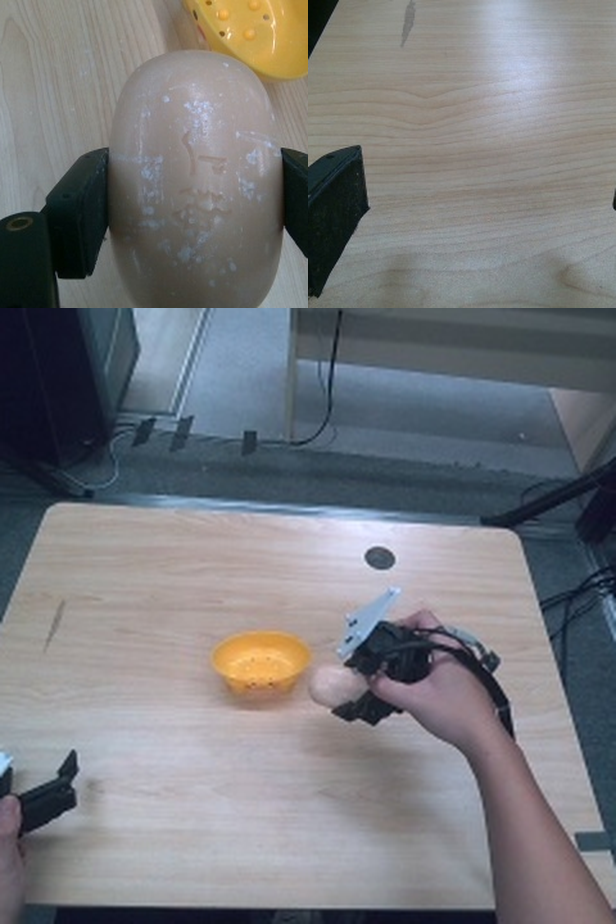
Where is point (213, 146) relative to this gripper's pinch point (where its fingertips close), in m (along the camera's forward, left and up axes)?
(-0.035, -0.001, 0.008)

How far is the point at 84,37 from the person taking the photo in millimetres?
208

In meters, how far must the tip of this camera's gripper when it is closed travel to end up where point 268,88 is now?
0.119

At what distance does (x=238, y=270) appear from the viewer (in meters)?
0.075

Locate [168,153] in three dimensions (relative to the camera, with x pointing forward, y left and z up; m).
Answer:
(0.077, -0.004, 0.000)

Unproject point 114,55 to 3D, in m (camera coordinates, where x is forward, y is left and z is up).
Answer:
(0.204, 0.028, 0.071)

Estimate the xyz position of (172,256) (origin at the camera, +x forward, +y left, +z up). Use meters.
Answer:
(0.076, -0.005, -0.028)

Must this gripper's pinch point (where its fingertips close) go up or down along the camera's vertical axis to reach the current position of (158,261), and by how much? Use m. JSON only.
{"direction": "down", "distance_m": 0.023}

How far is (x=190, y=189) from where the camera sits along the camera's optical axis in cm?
7.5

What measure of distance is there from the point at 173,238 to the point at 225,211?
0.052 ft

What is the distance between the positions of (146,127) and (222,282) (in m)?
0.048

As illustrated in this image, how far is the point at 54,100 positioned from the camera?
0.658 feet

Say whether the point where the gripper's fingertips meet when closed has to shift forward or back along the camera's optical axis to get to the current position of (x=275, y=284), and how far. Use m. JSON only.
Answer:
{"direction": "forward", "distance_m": 0.060}

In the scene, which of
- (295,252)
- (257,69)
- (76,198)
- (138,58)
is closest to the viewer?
(76,198)

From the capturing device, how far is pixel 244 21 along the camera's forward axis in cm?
17.3

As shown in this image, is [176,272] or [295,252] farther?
[295,252]

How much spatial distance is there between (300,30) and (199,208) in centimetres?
13.8

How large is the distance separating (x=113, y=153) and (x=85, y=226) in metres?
0.025

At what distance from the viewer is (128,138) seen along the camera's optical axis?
0.083 meters

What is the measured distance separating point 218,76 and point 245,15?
4.64 inches

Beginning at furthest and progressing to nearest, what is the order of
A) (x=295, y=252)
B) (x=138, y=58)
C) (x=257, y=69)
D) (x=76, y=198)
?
(x=138, y=58) > (x=295, y=252) > (x=257, y=69) > (x=76, y=198)

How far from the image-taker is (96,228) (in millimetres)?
78

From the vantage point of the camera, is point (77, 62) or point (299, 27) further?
point (77, 62)

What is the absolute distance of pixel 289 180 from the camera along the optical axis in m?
0.083

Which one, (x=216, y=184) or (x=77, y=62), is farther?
(x=77, y=62)

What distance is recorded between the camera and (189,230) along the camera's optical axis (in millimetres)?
74

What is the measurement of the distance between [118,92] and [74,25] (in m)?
0.064
